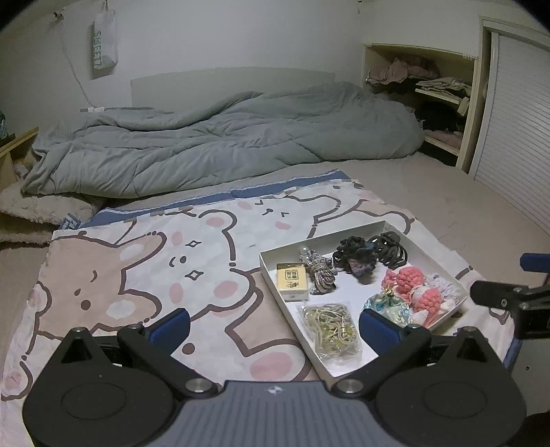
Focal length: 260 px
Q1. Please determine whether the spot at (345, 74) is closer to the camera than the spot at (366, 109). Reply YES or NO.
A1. NO.

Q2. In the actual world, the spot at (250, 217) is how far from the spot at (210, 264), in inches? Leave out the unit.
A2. 7.7

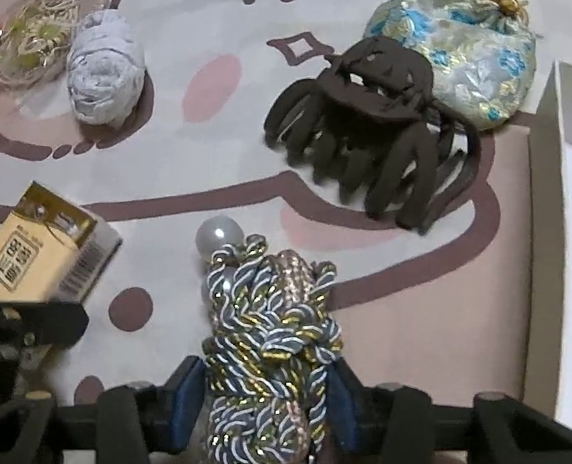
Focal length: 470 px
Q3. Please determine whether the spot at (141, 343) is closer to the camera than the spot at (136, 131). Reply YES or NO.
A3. YES.

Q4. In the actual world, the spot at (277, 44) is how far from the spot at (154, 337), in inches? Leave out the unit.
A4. 6.9

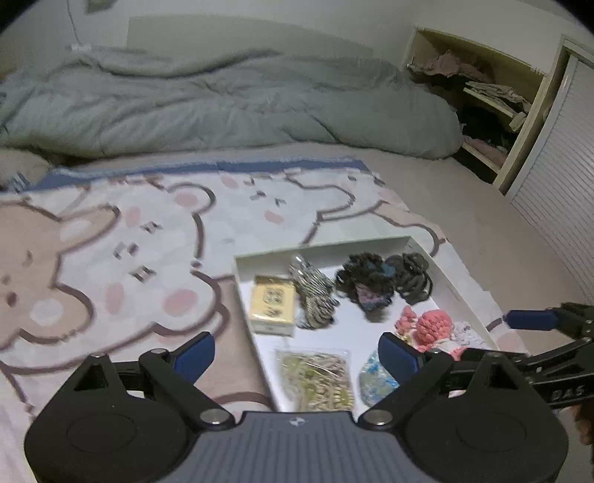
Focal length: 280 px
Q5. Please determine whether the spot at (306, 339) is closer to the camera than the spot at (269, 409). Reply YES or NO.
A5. NO.

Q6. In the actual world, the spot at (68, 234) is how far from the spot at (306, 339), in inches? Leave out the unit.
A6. 17.3

